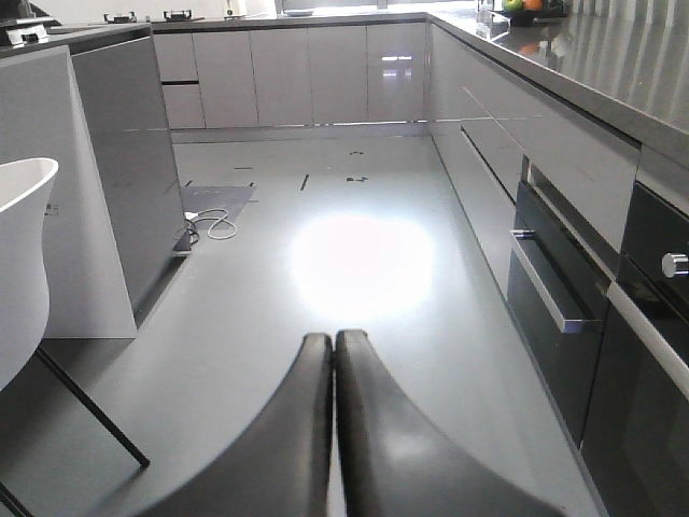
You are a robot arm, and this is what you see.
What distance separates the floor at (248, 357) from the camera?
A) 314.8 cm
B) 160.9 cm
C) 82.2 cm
B
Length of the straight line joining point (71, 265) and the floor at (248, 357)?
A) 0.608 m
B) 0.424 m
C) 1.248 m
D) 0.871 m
A
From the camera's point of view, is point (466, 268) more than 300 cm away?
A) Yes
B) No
B
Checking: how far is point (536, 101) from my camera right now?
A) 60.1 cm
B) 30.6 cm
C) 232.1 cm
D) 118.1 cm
D
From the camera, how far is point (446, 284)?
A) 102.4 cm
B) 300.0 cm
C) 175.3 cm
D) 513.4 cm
C
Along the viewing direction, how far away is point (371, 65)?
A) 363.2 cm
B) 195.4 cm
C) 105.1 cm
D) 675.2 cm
A
